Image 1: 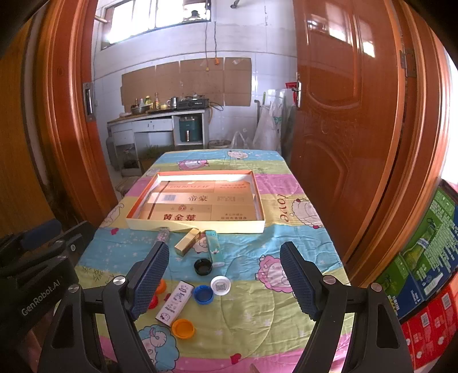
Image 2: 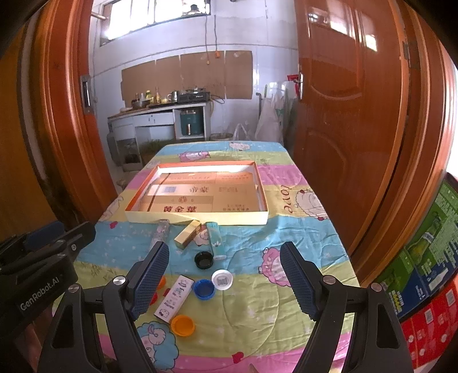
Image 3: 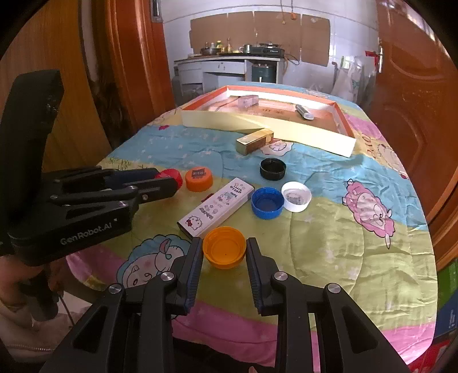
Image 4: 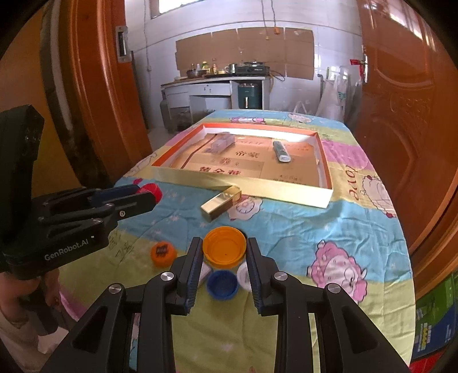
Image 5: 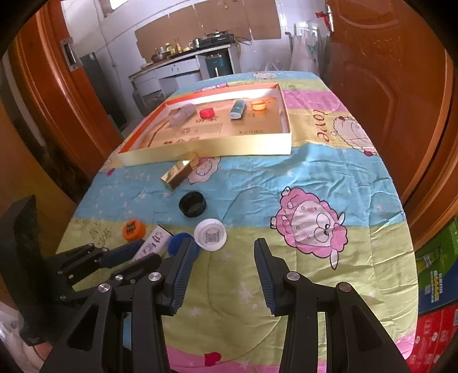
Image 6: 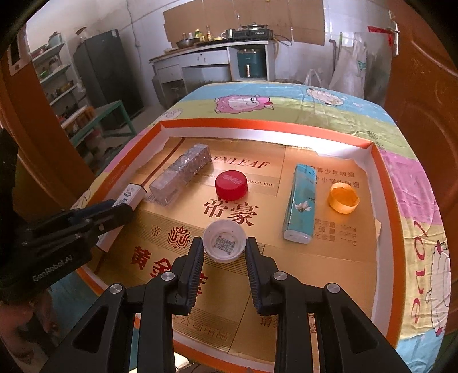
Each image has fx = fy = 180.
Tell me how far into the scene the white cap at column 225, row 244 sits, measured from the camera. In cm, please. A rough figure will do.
about 12 cm
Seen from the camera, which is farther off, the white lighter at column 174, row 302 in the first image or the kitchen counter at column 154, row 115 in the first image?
the kitchen counter
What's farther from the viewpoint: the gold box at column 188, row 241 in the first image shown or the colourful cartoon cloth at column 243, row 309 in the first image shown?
the gold box
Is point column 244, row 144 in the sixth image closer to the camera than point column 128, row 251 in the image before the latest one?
nope
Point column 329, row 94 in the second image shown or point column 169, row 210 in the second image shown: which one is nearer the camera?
point column 169, row 210 in the second image shown
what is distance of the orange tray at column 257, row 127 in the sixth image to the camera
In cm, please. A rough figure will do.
about 20 cm
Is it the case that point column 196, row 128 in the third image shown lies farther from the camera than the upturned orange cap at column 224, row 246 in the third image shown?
yep
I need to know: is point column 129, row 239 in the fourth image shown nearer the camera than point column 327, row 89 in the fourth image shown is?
yep
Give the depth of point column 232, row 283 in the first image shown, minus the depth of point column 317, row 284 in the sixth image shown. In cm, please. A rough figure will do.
15 cm
